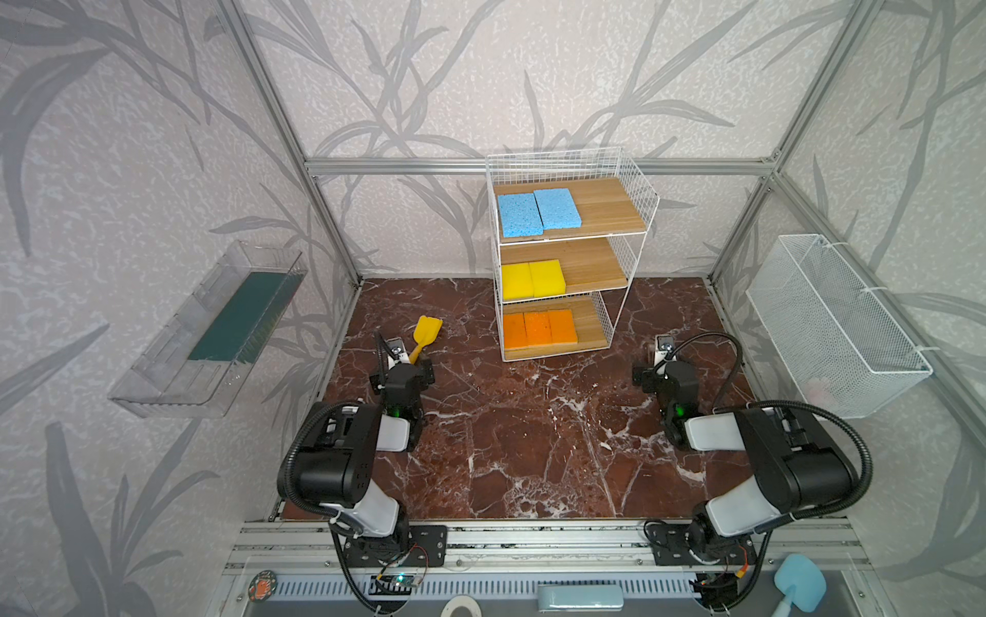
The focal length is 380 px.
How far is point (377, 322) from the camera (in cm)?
112.7
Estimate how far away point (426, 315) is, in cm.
112.7
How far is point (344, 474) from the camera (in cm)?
45.6
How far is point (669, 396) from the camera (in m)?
0.76
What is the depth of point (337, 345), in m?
1.12
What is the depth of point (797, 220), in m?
0.88
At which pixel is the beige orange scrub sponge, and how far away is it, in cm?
(520, 329), 106.8 cm
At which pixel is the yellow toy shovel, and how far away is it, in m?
(427, 330), 1.092 m
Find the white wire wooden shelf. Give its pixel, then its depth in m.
(570, 227), 0.742 m
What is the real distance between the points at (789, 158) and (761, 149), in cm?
6.7
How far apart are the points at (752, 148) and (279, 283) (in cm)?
113.1
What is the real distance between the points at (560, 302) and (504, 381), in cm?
31.7
